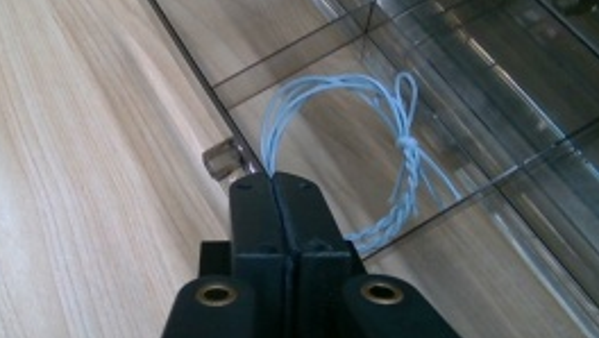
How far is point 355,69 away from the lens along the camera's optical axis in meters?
0.224

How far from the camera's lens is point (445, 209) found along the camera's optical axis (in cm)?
19.9

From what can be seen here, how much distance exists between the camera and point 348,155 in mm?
205

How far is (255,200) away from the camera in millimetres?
93

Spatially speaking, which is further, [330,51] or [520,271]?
[330,51]

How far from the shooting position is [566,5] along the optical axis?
13.2cm

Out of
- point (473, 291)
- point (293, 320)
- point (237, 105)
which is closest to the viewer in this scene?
point (293, 320)

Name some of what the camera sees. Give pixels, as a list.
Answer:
- little clear knob [223, 157]
- cord [366, 134]

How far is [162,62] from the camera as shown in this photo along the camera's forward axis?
214 millimetres

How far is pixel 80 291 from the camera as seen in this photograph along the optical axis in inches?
6.55

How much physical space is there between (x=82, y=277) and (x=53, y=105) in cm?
7.8

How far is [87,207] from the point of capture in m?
0.180

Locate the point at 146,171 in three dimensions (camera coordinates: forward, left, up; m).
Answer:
(0.190, 0.061, -0.001)

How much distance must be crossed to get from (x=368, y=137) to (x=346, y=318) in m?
0.148

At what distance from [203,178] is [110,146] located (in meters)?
0.041

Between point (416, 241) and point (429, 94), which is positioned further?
point (429, 94)

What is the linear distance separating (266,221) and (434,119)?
0.148 meters

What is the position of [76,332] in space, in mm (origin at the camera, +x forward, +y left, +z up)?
(160, 77, -57)
